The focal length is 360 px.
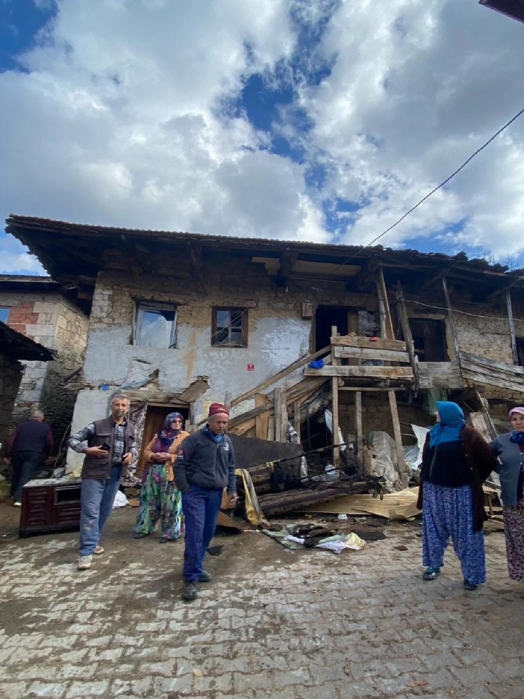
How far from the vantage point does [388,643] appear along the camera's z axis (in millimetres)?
2535

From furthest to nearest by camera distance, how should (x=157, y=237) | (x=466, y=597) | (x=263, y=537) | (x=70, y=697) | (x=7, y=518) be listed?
(x=157, y=237), (x=7, y=518), (x=263, y=537), (x=466, y=597), (x=70, y=697)

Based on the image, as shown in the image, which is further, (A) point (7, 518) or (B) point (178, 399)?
(B) point (178, 399)

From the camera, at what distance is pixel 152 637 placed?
2.60m

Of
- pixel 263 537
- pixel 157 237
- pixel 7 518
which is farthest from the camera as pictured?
pixel 157 237

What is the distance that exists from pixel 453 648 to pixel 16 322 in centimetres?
1372

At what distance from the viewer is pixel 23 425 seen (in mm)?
6805

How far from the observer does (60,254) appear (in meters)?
9.02

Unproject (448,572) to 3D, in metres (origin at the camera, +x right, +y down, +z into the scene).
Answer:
(1.91, 2.28, 3.68)

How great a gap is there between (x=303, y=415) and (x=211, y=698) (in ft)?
22.3

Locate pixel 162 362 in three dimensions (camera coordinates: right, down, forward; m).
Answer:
(-2.45, 0.33, 8.86)

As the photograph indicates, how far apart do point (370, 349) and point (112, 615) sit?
7.28 metres

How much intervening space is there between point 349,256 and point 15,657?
8.78 meters

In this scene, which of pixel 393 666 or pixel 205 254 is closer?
pixel 393 666

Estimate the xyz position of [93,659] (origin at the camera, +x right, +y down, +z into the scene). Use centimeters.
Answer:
(-110, 203, 235)

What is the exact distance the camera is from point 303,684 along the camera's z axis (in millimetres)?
2168

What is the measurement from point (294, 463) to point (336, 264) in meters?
5.17

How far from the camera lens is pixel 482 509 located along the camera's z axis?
10.7ft

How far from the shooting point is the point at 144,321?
9.23 m

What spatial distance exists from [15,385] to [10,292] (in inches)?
156

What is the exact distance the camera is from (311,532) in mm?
4895

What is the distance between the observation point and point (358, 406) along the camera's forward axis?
8.53 metres

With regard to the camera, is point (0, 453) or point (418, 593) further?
point (0, 453)
